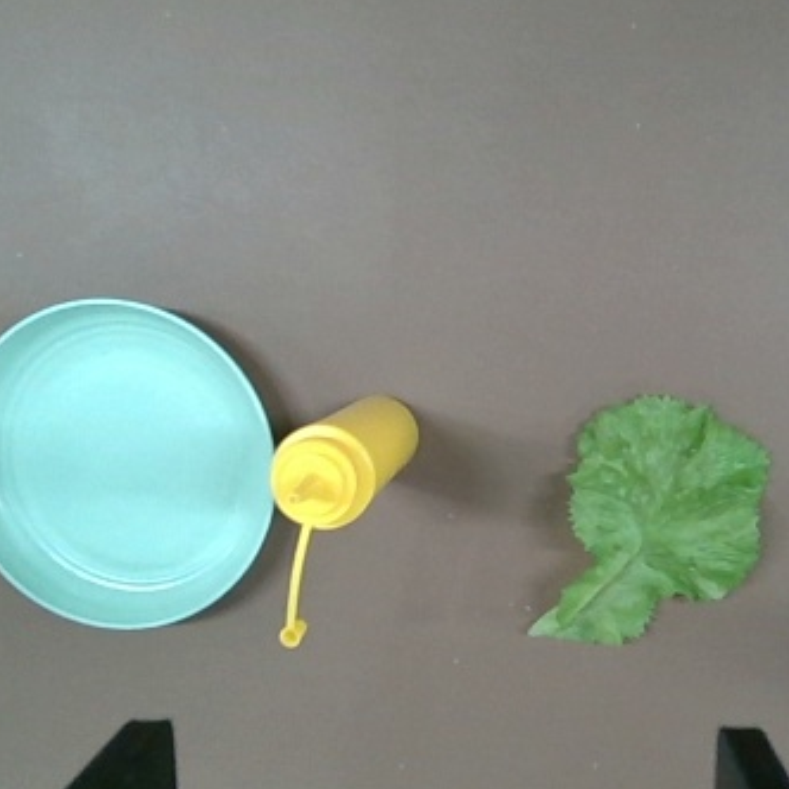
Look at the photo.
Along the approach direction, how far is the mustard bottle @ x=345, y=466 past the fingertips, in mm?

240mm.

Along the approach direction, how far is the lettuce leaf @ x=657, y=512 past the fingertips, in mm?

364mm.

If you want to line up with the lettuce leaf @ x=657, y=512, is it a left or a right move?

Right.

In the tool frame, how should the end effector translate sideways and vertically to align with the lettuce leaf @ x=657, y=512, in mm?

Right: 97mm, down: 40mm.

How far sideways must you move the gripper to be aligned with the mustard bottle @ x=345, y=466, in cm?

Left: 6.0cm.

